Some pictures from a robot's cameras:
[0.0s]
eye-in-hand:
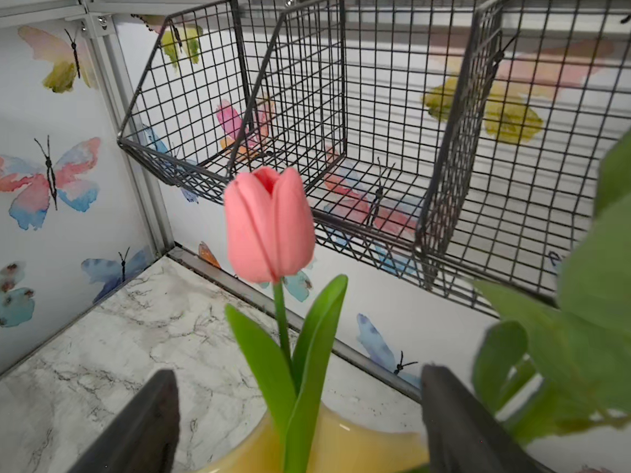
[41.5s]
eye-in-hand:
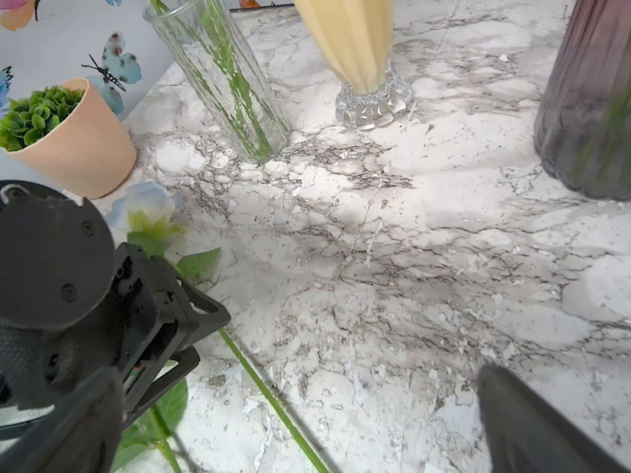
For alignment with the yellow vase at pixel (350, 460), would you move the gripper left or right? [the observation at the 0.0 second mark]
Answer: With respect to the fingers, the yellow vase at pixel (350, 460) is located on the right.
